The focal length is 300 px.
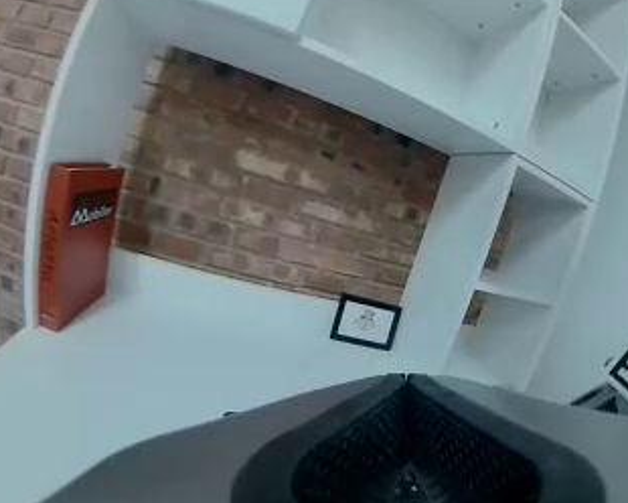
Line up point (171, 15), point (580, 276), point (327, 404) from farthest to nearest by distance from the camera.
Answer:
point (580, 276)
point (171, 15)
point (327, 404)

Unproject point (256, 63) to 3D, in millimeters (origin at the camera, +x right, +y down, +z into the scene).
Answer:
(-121, -339, 518)

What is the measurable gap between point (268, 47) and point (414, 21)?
39.9cm

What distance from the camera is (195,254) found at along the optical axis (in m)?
0.74

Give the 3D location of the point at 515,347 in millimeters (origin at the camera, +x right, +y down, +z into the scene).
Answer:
(494, 259, 649)

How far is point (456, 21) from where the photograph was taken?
558 mm

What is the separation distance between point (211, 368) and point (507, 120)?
68.6 centimetres

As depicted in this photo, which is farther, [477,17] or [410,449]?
[477,17]

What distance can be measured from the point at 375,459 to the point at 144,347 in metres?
0.52

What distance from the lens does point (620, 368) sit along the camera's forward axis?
0.23m

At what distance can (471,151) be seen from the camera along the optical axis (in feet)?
1.83

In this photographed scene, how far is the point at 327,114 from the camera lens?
0.68m

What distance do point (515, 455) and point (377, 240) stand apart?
0.74 metres

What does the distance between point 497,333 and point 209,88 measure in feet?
3.09

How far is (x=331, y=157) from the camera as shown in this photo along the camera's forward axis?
71.4cm

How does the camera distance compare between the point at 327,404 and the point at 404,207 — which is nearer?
the point at 327,404

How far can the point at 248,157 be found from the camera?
69.4 centimetres

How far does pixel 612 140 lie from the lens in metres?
0.46

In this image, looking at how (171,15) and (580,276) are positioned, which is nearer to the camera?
(171,15)

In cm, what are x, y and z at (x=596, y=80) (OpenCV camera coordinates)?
(67.5, -42.9, 47.5)

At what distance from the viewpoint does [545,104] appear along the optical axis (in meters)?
0.65

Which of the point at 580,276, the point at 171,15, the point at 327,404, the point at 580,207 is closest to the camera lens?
the point at 327,404

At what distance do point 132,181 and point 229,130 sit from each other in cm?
25.2
